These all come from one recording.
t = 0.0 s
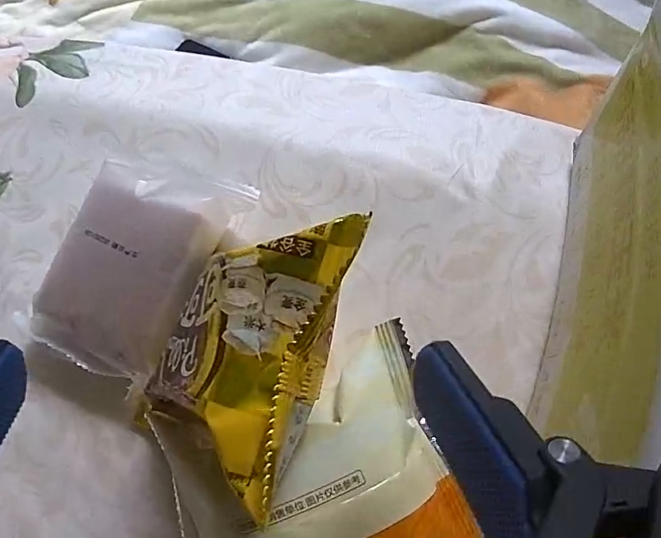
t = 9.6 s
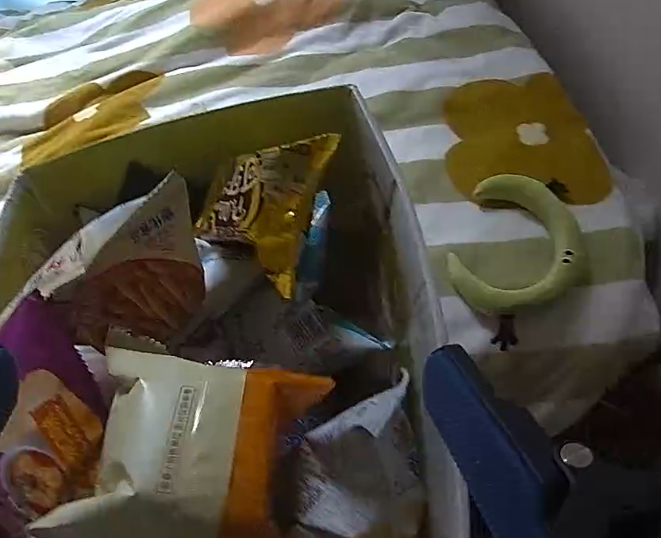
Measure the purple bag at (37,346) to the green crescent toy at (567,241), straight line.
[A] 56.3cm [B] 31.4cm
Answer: A
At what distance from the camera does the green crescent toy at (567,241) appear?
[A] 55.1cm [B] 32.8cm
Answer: A
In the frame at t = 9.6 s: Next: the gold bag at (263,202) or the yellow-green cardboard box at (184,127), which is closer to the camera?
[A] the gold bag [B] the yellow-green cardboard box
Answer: A
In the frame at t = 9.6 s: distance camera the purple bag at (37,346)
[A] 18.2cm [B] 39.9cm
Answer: A
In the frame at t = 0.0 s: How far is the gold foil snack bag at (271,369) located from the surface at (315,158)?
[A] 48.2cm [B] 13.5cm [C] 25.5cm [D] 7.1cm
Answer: B
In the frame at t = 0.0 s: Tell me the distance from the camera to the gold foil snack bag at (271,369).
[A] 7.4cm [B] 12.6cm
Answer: B
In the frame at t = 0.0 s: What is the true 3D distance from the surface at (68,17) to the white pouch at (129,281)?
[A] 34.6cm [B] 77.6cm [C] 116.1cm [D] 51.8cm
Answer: D
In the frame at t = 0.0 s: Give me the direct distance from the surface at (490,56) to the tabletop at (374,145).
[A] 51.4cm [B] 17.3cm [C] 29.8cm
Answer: C
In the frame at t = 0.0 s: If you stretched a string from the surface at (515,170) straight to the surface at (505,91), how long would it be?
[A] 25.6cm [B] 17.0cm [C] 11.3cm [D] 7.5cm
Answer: A
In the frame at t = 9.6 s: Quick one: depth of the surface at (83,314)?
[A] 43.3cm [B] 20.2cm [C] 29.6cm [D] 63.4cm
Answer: B
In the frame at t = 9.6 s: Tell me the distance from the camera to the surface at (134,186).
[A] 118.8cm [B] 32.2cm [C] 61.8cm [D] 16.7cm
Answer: B
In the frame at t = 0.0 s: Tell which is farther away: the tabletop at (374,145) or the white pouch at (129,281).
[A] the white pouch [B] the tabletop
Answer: B
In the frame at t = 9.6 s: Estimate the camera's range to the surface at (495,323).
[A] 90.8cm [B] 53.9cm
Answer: B
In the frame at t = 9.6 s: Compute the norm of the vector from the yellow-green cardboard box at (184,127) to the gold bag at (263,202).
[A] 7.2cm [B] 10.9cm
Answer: B
